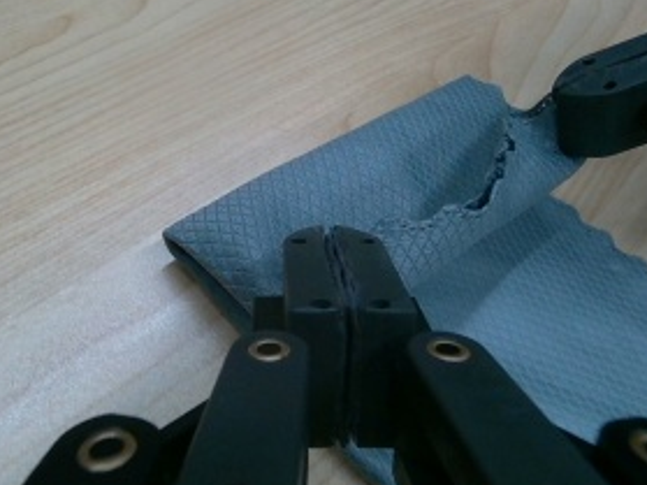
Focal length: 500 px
(1) Depth reading at the cloth near (x=367, y=184)?
(1) 2.9 inches
(2) 5.5 inches
Solution: (2)
(2) Find the difference in distance from the camera, the spot at (x=451, y=307) versus the spot at (x=423, y=462).
(1) 0.5 inches
(2) 1.2 inches
(3) 2.5 inches
(4) 5.6 inches
Solution: (3)
(3) Camera distance of the spot at (x=553, y=328)?
(1) 5.5 inches
(2) 33.4 inches
(3) 18.3 inches
(4) 10.0 inches
Solution: (1)
(4) Where along the depth axis is the spot at (x=86, y=328), counting from the camera?
(1) 4.6 inches
(2) 3.0 inches
Solution: (1)
(5) Taking depth into account, what's the distance between the spot at (x=553, y=328) and the cloth near (x=367, y=184)?
(1) 1.2 inches
(2) 2.5 inches
Solution: (2)
